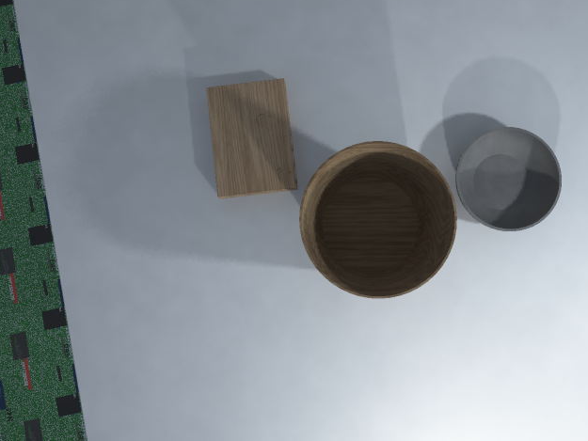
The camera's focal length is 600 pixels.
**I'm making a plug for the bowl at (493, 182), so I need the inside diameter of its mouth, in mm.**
167 mm

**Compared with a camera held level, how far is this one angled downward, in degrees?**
85°

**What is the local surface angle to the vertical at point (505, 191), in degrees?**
90°

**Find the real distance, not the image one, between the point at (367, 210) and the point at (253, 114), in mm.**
255 mm

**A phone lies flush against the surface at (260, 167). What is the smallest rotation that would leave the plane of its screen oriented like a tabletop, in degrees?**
0°

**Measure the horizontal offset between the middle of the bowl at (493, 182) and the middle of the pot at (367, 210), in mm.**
240 mm

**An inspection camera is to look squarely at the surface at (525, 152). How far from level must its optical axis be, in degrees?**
55°

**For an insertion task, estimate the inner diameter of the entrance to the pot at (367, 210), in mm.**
215 mm

